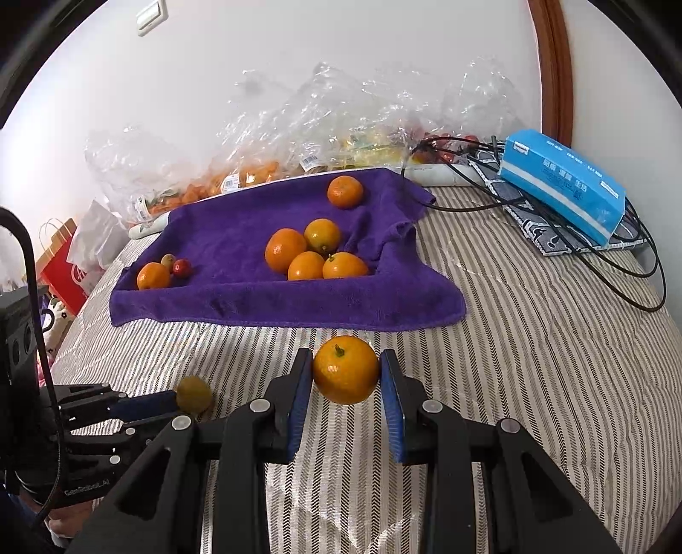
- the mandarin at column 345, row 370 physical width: 0.029 m
